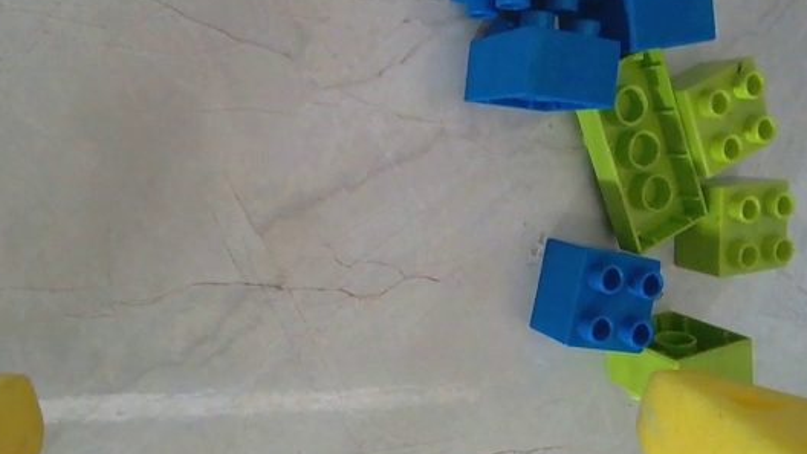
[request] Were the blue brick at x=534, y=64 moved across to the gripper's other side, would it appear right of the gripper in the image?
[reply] No.
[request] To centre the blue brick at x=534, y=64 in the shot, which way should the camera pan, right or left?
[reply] Right.
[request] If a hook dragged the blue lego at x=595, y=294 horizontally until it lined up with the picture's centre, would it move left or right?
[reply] Left.
